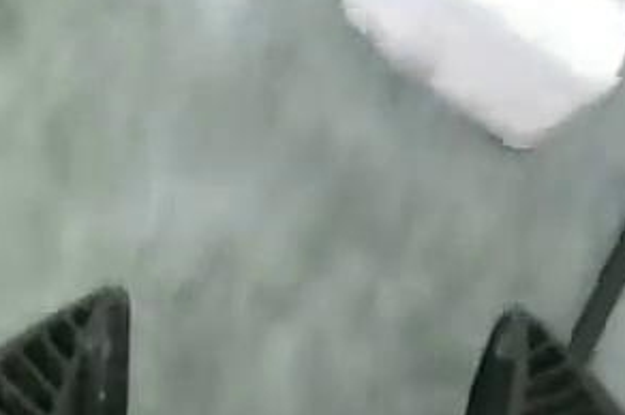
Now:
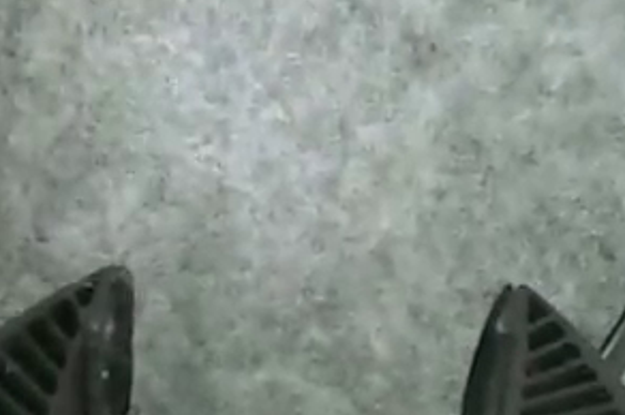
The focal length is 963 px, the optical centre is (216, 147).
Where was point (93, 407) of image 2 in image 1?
on the gripper
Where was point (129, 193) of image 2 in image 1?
out of view
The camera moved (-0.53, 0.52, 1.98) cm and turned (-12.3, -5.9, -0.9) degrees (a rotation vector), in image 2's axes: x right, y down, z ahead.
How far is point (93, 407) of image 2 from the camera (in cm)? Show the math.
Same point in image 1: it moves with the camera, so can't triangulate
Depth ≈ 11.4 cm
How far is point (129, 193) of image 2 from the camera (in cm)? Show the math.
Same point in image 1: out of view, so can't triangulate
Depth ≈ 14.0 cm
